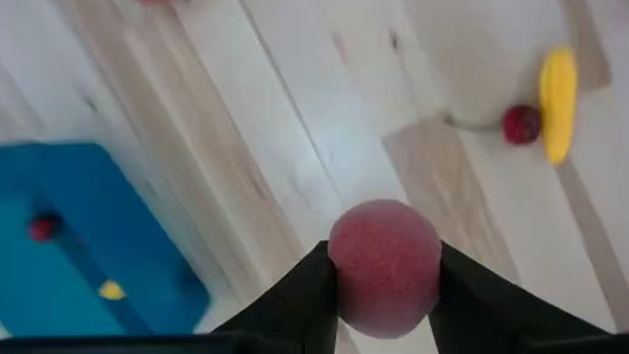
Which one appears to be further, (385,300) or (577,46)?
(577,46)

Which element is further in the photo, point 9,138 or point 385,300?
point 9,138

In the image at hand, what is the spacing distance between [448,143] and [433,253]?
168 mm

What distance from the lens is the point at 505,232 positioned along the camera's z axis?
9.64 inches

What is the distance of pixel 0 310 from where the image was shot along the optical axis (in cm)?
31.1

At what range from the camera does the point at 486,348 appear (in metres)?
0.064

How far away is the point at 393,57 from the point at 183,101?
0.497 ft

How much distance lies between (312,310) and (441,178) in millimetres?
201

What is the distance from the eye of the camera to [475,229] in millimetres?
250

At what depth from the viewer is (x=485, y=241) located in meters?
0.250

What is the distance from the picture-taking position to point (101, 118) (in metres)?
0.312

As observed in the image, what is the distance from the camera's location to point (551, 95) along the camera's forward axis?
0.205 metres

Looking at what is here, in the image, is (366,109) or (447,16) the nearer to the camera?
(447,16)

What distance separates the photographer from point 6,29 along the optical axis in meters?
0.313

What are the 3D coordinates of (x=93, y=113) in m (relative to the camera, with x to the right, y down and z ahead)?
(-0.169, -0.049, 0.312)

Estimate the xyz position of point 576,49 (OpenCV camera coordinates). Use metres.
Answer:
(0.146, -0.071, 0.206)

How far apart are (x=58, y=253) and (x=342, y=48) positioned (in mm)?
307

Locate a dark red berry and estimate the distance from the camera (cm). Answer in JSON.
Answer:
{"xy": [521, 123], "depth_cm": 21.0}

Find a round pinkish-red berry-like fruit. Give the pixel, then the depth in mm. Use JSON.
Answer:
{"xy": [384, 268], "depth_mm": 85}
